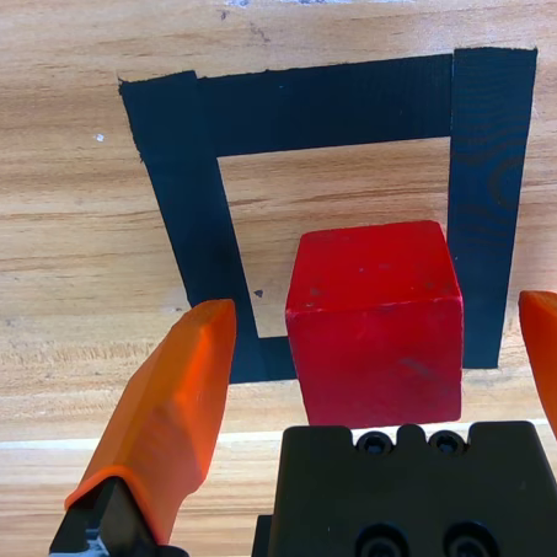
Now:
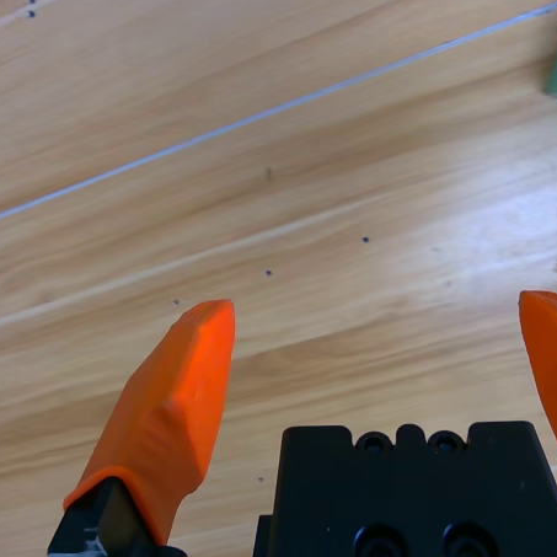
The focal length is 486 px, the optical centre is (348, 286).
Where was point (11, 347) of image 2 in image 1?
out of view
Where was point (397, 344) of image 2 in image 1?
out of view
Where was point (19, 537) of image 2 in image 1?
out of view
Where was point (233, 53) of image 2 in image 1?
out of view
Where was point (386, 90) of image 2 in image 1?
out of view
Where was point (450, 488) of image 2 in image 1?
on the gripper
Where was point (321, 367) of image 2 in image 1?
out of view
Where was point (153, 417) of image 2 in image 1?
on the gripper
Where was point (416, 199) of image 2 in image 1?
out of view
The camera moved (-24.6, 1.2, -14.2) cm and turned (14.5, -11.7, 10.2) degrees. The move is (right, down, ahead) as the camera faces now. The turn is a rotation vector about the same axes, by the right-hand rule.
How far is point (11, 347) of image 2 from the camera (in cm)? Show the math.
Same point in image 1: out of view, so can't triangulate
Depth ≈ 35.8 cm
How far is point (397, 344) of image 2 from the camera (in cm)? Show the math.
Same point in image 1: out of view, so can't triangulate
Depth ≈ 32.1 cm
